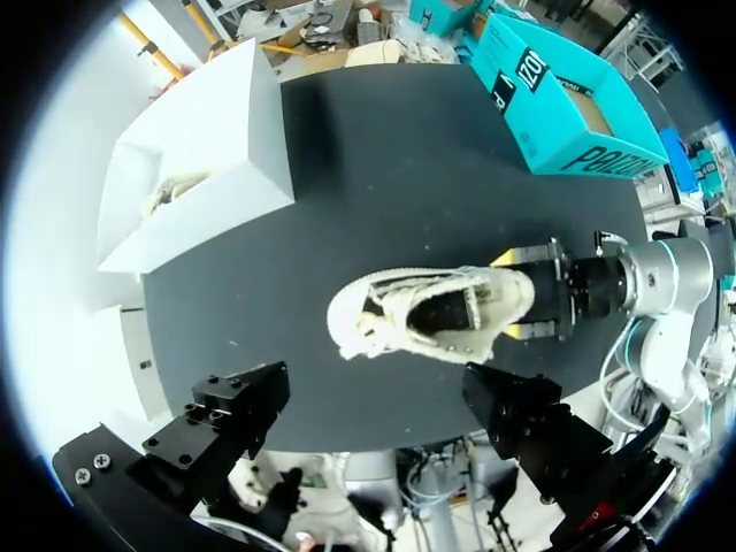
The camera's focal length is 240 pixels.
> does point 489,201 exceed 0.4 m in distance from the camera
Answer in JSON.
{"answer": false}
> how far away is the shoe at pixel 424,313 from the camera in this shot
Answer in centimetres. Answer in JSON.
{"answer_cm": 29}
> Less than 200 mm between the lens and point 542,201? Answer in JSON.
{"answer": false}
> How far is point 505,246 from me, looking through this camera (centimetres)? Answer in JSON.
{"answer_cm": 32}
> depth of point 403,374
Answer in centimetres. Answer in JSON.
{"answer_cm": 32}
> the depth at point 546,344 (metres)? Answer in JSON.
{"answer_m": 0.31}
